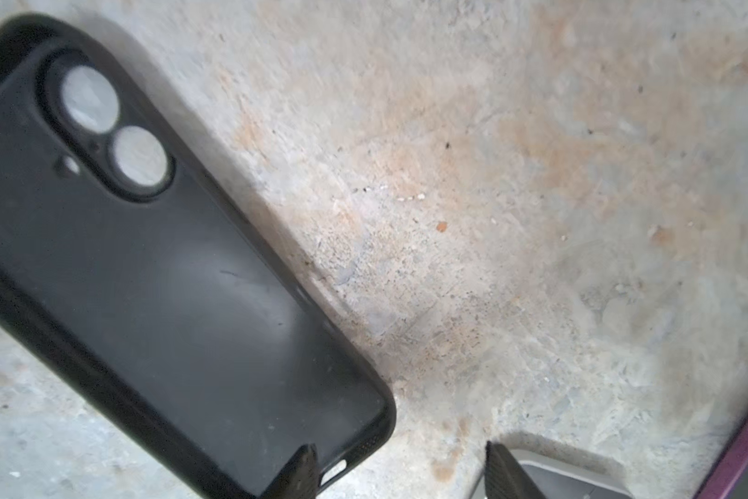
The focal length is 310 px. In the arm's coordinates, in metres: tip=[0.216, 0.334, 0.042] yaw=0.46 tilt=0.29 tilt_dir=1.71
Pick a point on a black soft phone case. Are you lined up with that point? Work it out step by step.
Black soft phone case: at (160, 275)
Going straight down, the gripper lands at: (385, 415)
Gap right in the picture: about -0.074 m
Gap up in the picture: about 0.052 m
Picture right, in the arm's axes = (cos(yaw), sin(yaw)) = (cos(0.46), sin(0.46)) = (0.896, 0.444)
Picture up, in the arm's axes = (-sin(yaw), cos(yaw)) = (-0.444, 0.896)
Move = gap right * picture right + gap up * picture up = -0.074 * (0.896, 0.444) + 0.052 * (-0.444, 0.896) = (-0.089, 0.014) m
Target = tip + move = (0.216, 0.334) + (-0.089, 0.014) = (0.127, 0.348) m
Length of the move = sqrt((-0.089)^2 + 0.014^2) = 0.090 m
Lined up (within 0.02 m)? 0.090 >= 0.02, so no
